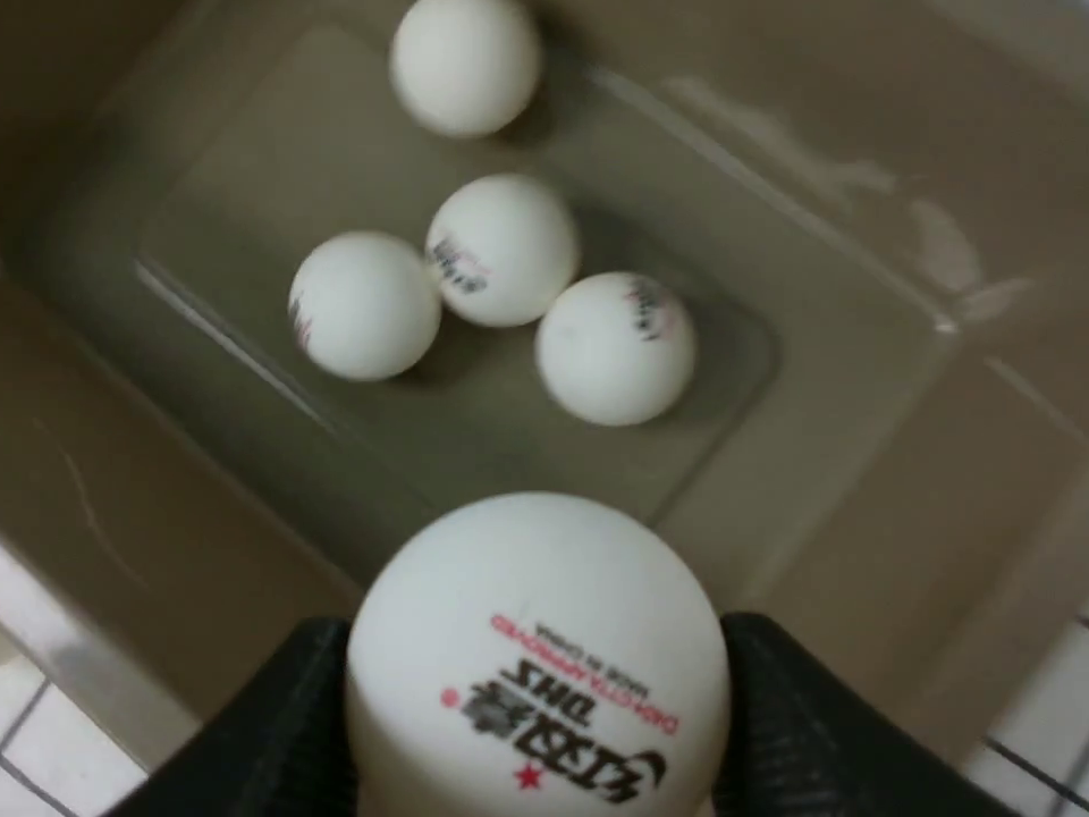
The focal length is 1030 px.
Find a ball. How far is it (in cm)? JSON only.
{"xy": [538, 693], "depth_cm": 9.0}
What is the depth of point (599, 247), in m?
0.301
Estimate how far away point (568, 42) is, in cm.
30.9
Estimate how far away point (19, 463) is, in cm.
24.2
